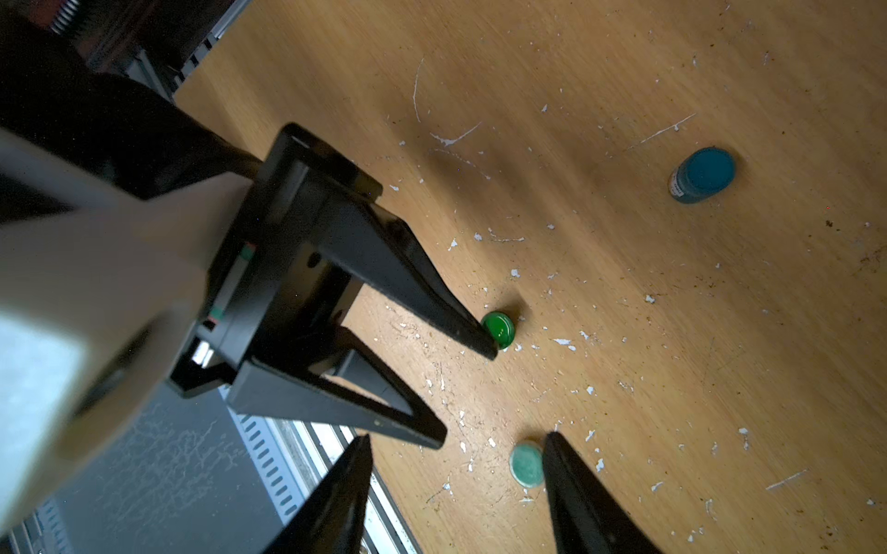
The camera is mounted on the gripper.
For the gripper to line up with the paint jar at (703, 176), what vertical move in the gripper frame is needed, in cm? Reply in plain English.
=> For the arm to point straight at the paint jar at (703, 176), its up/down shift in the gripper's own frame is 5 centimeters up.
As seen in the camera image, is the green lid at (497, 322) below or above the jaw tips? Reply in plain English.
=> The green lid at (497, 322) appears above the jaw tips in the camera image.
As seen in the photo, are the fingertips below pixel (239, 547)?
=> No.
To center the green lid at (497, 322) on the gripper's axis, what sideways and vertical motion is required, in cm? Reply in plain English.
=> The alignment correction needed for the green lid at (497, 322) in the gripper frame is 4 centimeters to the right and 7 centimeters down.
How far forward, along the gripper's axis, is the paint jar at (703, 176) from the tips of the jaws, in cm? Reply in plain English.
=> Along the tool axis, the paint jar at (703, 176) sits beyond the tool tip by 18 centimeters.
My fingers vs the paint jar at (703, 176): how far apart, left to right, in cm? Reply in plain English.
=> The off-center distance of the paint jar at (703, 176) from the gripper centerline is 19 centimeters to the right.
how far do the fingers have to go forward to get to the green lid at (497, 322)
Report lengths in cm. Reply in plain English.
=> The approach depth from the fingertips to the green lid at (497, 322) is about 17 centimeters.
